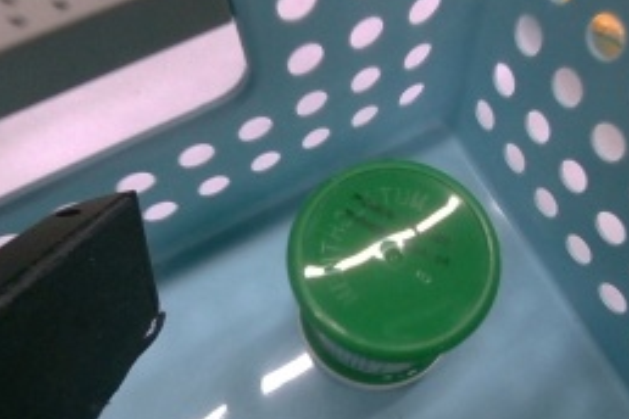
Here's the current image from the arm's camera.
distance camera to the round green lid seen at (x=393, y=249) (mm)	99
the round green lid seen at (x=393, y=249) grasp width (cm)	3.9
